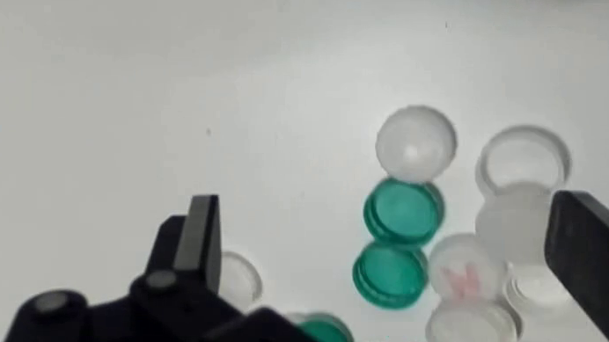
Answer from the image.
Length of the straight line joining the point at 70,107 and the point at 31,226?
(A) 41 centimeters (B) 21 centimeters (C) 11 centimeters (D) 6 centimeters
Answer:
(C) 11 centimeters
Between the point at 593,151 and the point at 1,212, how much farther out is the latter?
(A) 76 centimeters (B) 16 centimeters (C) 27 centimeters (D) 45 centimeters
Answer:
(B) 16 centimeters
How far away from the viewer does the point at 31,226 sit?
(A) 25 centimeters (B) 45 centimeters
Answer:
(B) 45 centimeters
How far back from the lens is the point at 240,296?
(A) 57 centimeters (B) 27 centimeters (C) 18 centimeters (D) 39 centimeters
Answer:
(D) 39 centimeters
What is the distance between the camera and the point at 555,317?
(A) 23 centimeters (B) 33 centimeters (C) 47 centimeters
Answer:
(B) 33 centimeters
